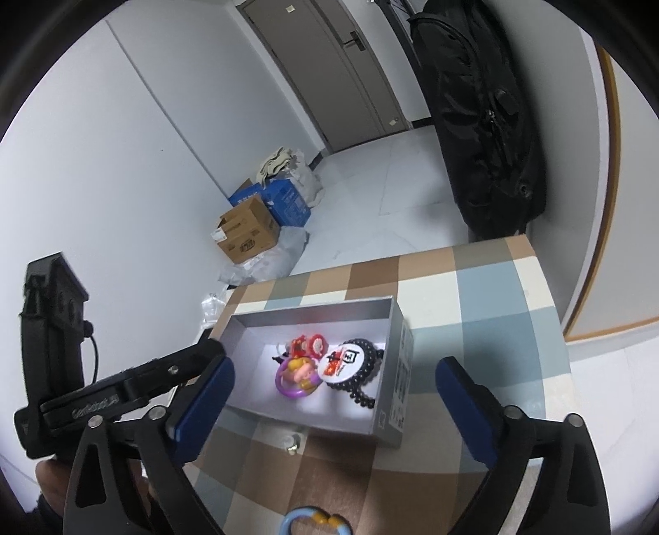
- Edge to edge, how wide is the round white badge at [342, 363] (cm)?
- Roughly 4.1 cm.
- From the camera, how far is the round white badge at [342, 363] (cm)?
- Roughly 19.9 cm.
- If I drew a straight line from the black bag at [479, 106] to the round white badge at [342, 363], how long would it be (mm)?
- Roughly 345 mm.
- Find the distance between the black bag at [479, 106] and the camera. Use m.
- Roughly 0.227 m.
